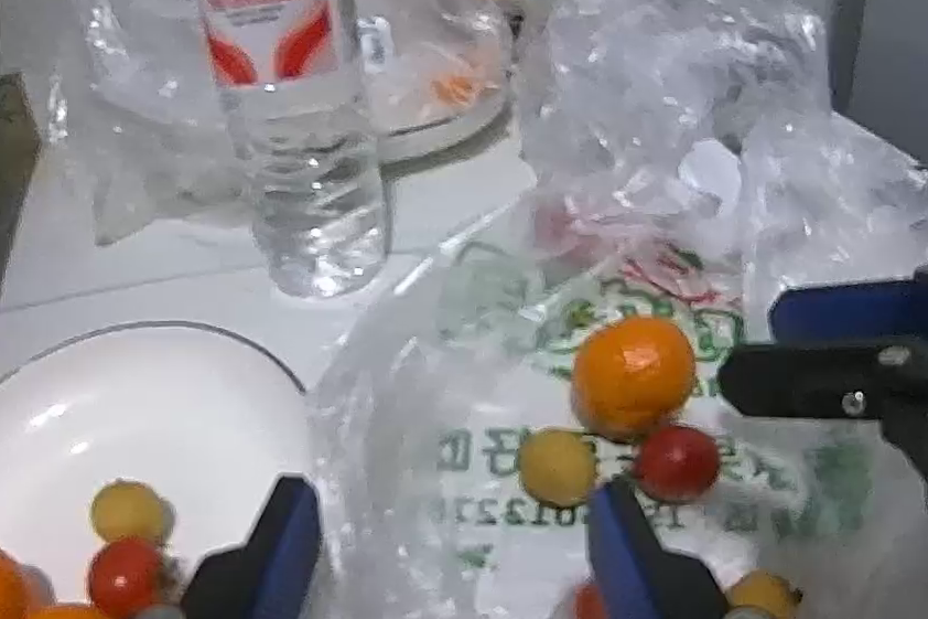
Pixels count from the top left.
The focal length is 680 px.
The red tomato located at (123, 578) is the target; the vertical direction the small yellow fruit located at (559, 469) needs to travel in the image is down.
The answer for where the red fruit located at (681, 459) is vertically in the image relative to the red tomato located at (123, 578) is up.
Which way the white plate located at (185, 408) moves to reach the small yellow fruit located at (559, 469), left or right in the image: right.
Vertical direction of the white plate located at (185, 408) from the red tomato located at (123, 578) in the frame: up
